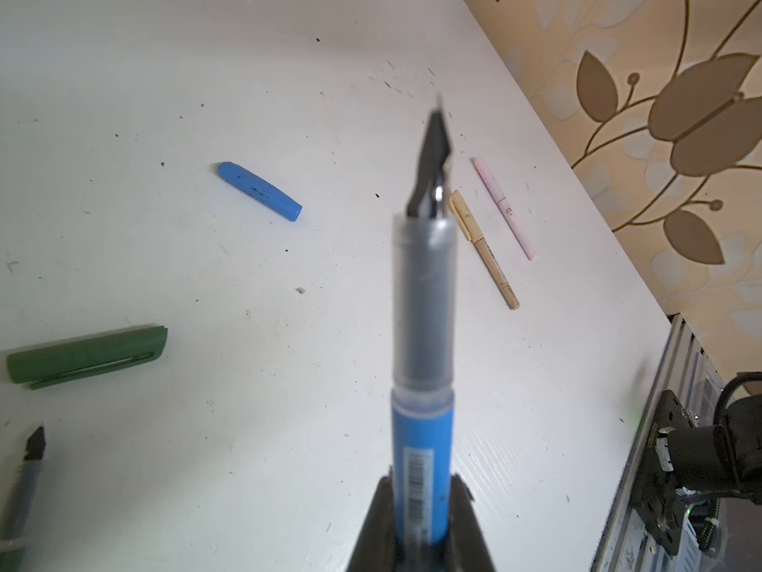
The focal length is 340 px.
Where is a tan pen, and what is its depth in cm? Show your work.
Pixel: (468, 222)
Opposite edges: (452, 194), (514, 309)
Size in the image = sqrt((514 - 452)^2 + (309 - 194)^2) = 131 px
Real size ≈ 13.5 cm
Depth = focal length * real size / size in the image = 340 * 13.5 / 131 = 35.0 cm
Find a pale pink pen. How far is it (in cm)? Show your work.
Pixel: (481, 165)
Opposite edges: (476, 157), (533, 259)
Size in the image = sqrt((533 - 476)^2 + (259 - 157)^2) = 117 px
Real size ≈ 14.1 cm
Depth = focal length * real size / size in the image = 340 * 14.1 / 117 = 41.0 cm
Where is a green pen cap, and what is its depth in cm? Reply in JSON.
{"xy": [45, 366], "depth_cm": 15.6}
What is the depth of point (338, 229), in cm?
28.3
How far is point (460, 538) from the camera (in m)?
0.070
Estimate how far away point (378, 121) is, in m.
0.359
